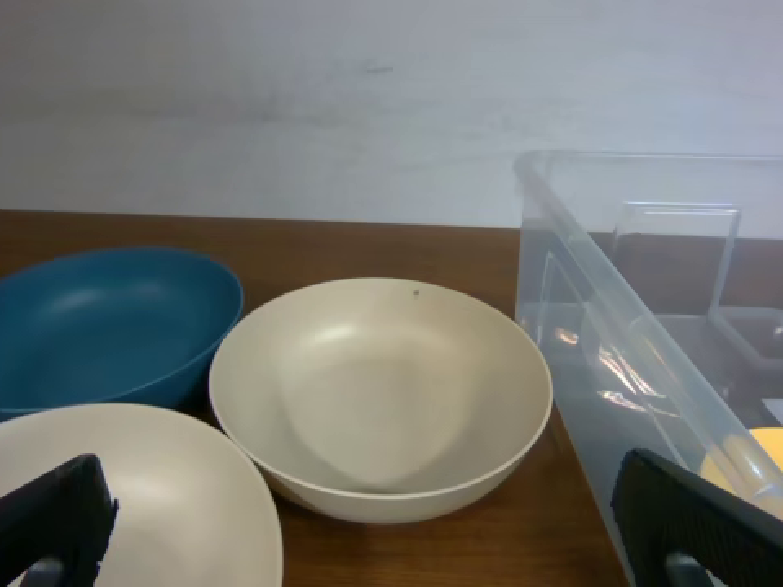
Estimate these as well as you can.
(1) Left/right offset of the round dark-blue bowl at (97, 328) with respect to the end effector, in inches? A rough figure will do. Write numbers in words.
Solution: left by nine inches
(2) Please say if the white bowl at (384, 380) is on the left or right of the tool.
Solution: right
